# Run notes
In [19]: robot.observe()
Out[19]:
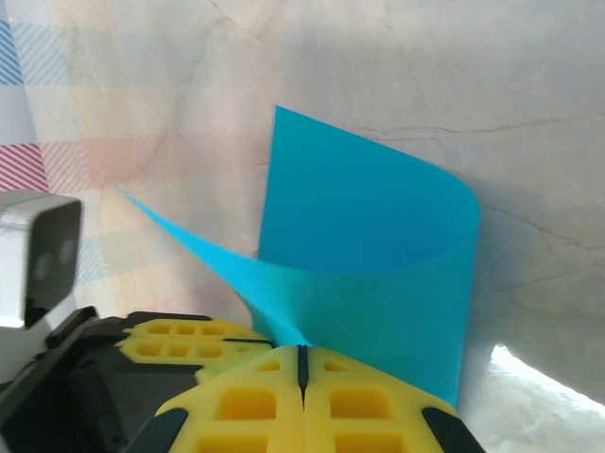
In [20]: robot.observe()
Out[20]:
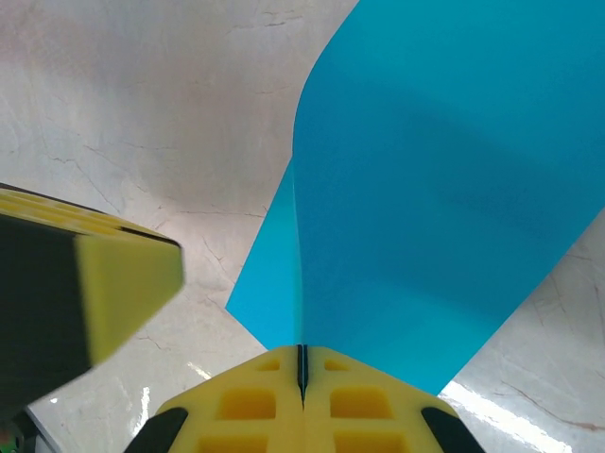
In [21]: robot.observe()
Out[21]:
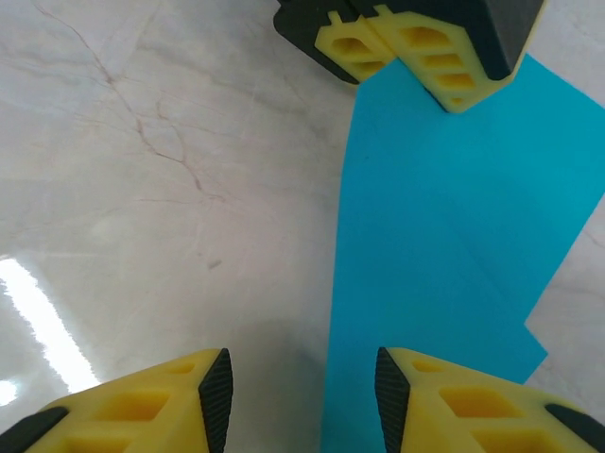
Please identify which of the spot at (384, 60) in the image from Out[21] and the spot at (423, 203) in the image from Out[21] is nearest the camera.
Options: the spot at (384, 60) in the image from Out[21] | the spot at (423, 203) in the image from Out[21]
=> the spot at (384, 60) in the image from Out[21]
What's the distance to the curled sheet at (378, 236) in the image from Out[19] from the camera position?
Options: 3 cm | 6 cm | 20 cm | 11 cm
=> 11 cm
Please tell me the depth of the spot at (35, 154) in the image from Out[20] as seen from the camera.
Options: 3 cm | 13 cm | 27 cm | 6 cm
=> 27 cm
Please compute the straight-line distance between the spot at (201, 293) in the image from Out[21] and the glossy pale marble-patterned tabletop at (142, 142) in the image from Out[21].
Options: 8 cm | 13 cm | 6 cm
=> 6 cm
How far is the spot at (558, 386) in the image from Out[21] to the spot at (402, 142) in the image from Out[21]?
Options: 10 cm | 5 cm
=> 10 cm
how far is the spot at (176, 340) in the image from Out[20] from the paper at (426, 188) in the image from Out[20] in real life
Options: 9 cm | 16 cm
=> 16 cm
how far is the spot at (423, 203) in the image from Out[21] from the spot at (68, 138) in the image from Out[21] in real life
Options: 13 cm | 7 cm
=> 13 cm
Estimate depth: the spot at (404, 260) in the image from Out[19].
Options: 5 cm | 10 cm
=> 10 cm
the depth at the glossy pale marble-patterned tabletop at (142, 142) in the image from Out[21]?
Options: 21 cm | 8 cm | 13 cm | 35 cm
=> 13 cm
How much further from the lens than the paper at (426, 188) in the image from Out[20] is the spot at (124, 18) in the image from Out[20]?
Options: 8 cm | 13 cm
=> 8 cm
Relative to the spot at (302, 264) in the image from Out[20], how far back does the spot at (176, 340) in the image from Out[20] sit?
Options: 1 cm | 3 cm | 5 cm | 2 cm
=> 5 cm
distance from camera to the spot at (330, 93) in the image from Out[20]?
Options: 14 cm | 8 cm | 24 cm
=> 14 cm
